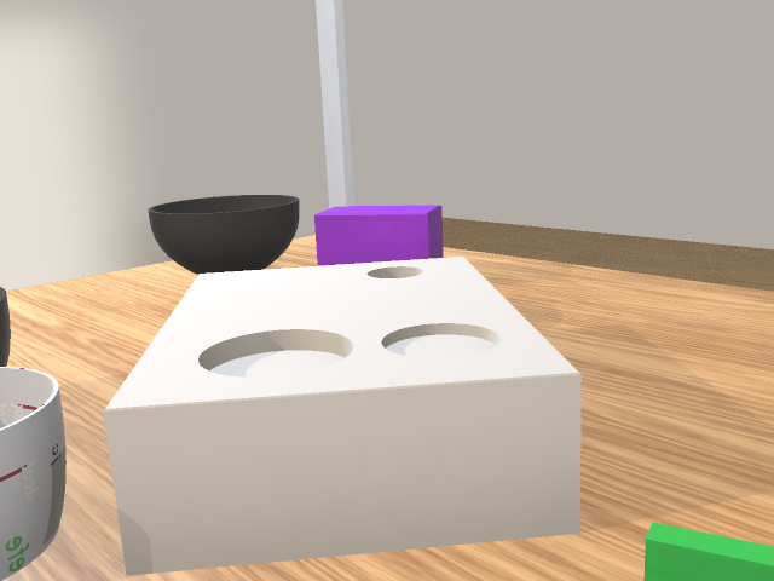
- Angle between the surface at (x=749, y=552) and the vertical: 90 degrees
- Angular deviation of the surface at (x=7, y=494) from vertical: 4 degrees
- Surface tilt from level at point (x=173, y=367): 0 degrees
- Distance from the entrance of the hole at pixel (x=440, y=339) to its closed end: 4 mm
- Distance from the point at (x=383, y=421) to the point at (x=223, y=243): 398 mm
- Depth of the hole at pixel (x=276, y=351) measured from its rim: 8 mm
